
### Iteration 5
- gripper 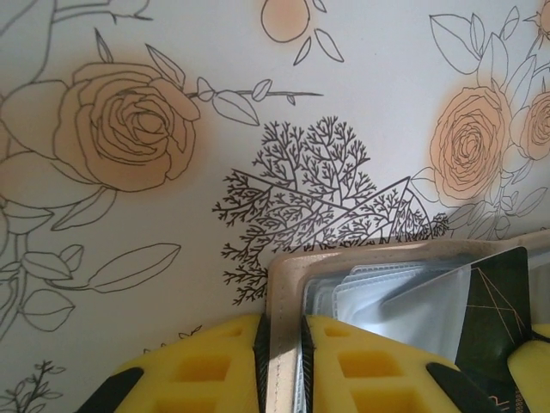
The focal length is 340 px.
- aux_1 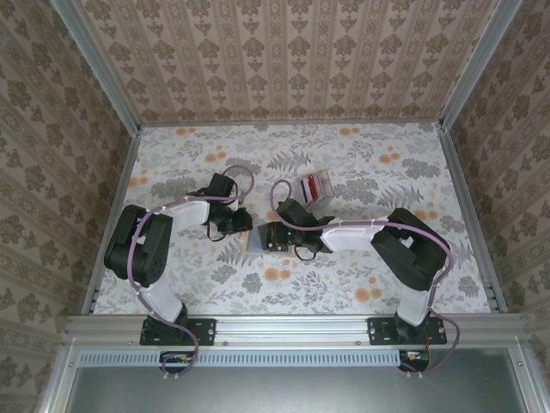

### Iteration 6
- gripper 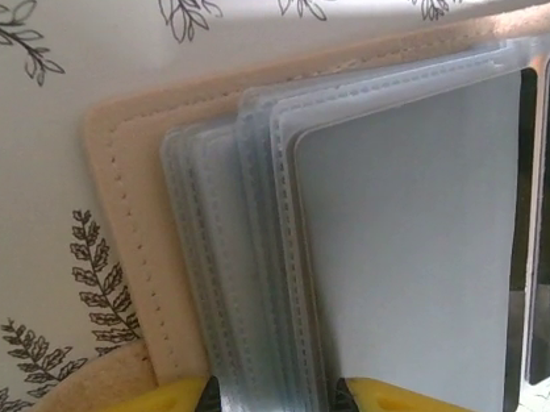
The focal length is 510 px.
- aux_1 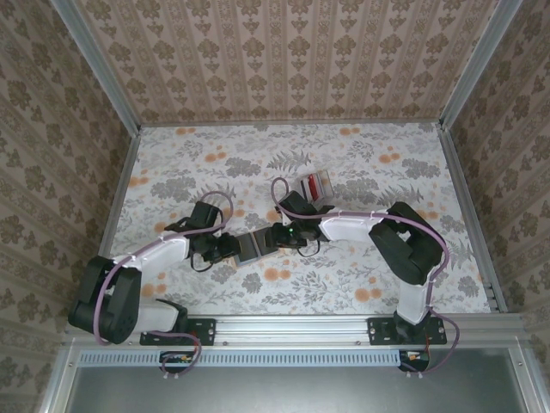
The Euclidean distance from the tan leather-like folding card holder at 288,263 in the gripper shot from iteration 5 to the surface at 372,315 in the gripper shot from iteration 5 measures 1.4 inches.
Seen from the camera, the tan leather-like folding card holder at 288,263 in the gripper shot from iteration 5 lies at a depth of 3.6 inches.
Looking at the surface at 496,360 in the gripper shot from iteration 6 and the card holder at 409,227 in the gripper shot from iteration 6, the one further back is the surface at 496,360 in the gripper shot from iteration 6.
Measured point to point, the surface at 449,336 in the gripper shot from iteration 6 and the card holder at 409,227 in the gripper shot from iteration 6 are 1.2 inches apart.
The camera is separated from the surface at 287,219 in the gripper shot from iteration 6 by 3.3 inches.
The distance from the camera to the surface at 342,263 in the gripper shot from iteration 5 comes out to 3.9 inches.
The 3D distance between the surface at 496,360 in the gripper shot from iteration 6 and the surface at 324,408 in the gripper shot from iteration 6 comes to 2.0 inches.
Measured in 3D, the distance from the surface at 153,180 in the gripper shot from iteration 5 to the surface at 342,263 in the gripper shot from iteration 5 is 2.2 inches.
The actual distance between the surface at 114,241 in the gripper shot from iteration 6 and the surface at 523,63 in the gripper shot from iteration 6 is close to 3.3 inches.
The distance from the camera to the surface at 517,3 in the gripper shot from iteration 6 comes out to 4.3 inches.
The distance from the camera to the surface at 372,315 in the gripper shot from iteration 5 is 4.1 inches.
